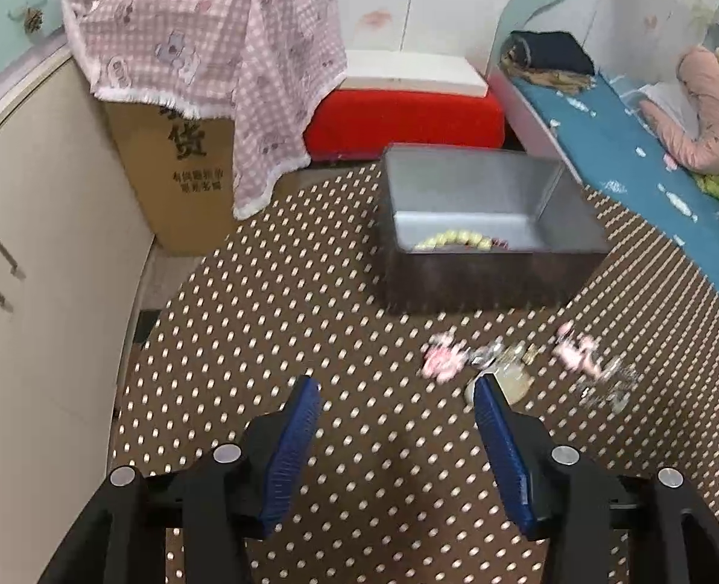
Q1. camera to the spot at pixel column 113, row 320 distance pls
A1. In camera coordinates, the spot at pixel column 113, row 320 has a depth of 34.6 inches.

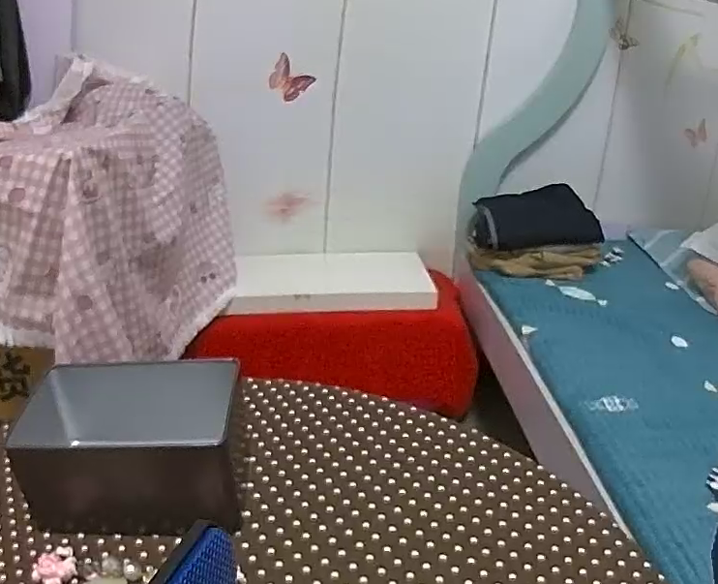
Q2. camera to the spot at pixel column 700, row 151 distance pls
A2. In camera coordinates, the spot at pixel column 700, row 151 has a depth of 66.2 inches.

